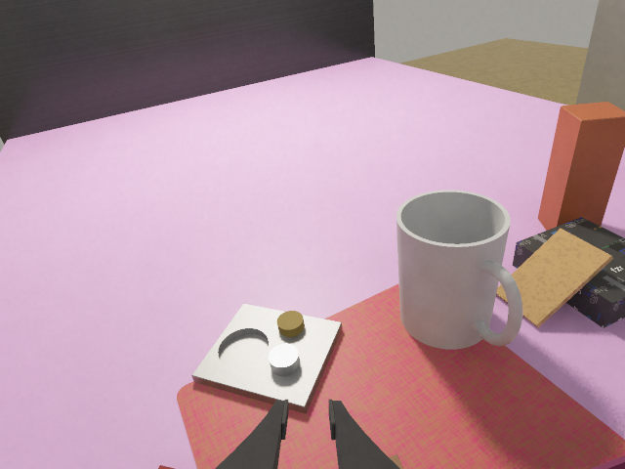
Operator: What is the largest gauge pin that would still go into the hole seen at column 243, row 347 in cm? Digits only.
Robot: 5
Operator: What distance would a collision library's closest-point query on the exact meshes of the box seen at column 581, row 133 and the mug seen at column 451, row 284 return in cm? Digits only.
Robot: 14
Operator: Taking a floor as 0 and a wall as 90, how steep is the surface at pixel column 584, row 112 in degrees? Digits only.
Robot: 0
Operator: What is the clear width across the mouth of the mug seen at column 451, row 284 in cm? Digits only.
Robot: 8
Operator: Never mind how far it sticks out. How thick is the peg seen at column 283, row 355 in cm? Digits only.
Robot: 3
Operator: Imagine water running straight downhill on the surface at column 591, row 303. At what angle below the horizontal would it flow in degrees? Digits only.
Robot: 90
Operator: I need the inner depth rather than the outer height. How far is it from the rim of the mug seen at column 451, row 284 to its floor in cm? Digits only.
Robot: 12
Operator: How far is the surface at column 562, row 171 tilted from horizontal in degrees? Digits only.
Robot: 90
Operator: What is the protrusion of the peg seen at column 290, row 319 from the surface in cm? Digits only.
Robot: 1
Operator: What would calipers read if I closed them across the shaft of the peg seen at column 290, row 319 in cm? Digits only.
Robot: 3
